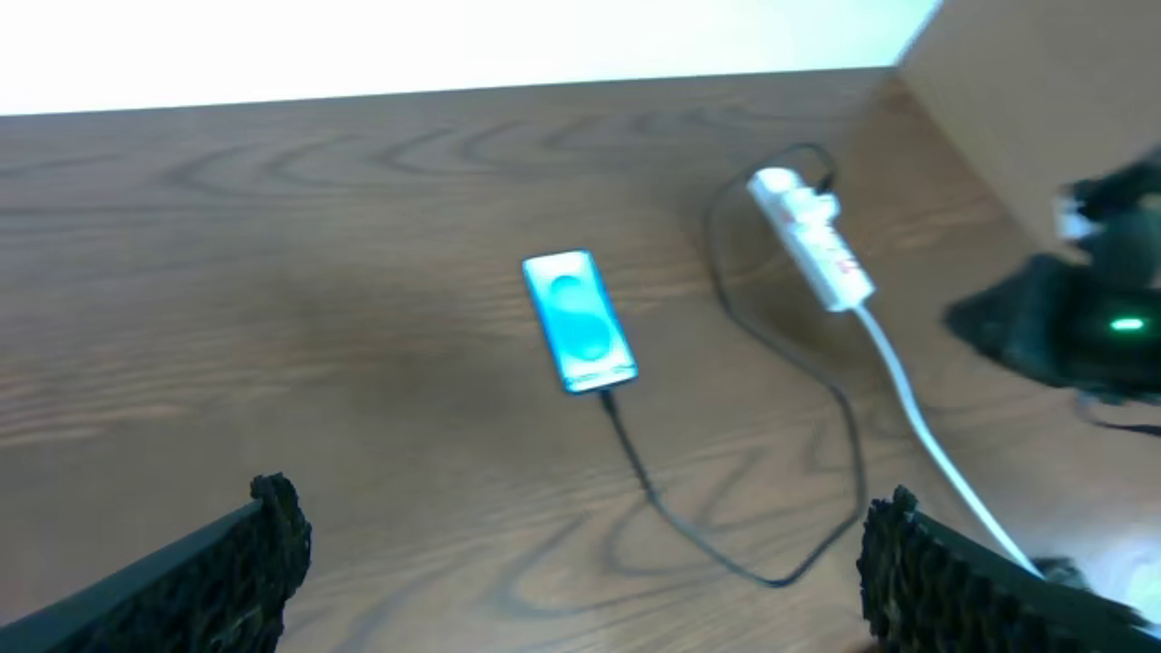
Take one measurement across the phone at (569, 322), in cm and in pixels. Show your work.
Actual span ≈ 7.5 cm
Endpoints: (545, 331), (612, 307)
Apparent span = √((612 − 545)² + (331 − 307)²) = 71 px
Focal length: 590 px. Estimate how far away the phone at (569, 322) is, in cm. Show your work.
Depth = focal length × actual span / apparent span = 590 × 7.5 / 71 = 62.3 cm
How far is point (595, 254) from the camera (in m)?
0.65
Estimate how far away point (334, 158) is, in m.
0.63
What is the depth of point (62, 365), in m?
0.47
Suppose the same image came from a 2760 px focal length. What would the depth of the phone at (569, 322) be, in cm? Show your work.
Depth = focal length × actual span / apparent span = 2760 × 7.5 / 71 = 291.5 cm
